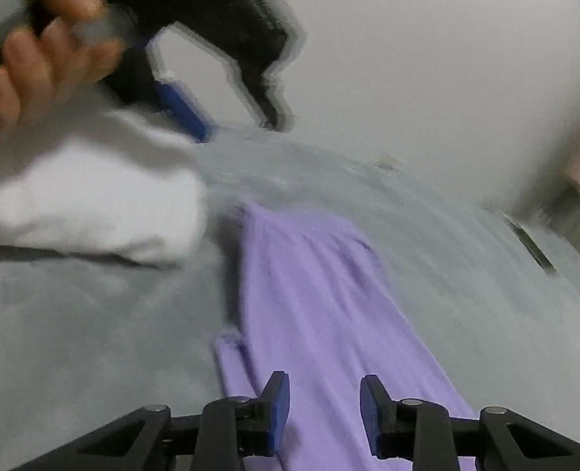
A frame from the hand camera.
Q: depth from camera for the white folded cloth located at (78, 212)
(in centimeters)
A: 19.5 centimeters
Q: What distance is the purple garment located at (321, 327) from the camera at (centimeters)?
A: 23.9 centimeters
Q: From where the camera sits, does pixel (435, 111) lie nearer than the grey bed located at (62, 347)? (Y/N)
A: N
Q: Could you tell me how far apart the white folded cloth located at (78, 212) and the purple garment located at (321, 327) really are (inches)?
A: 6.5 inches
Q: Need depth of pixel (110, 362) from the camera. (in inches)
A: 6.6 inches
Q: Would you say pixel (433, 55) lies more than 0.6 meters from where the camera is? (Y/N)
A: Y
